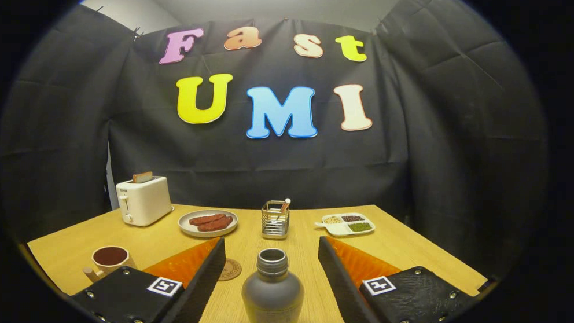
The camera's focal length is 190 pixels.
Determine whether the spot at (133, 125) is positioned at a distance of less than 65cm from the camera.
No

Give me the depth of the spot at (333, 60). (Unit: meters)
Approx. 0.843m

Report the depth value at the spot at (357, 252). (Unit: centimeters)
Approx. 11.4cm

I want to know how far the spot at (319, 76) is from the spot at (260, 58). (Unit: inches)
Approx. 13.0in

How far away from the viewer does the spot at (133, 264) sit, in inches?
Approx. 7.4in

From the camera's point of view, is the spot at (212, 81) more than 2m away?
No

